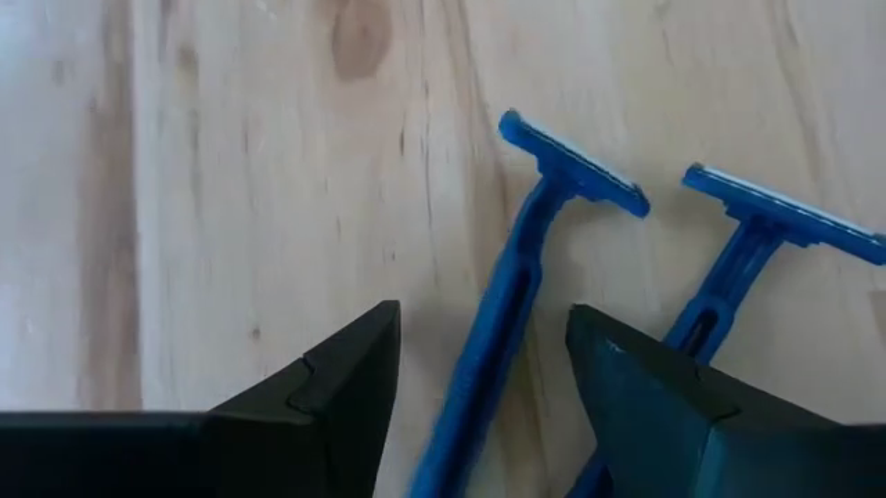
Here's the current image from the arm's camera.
Under 0.1 meters from my fingertips to the blue razor at (573, 174)? (Y/N)
Y

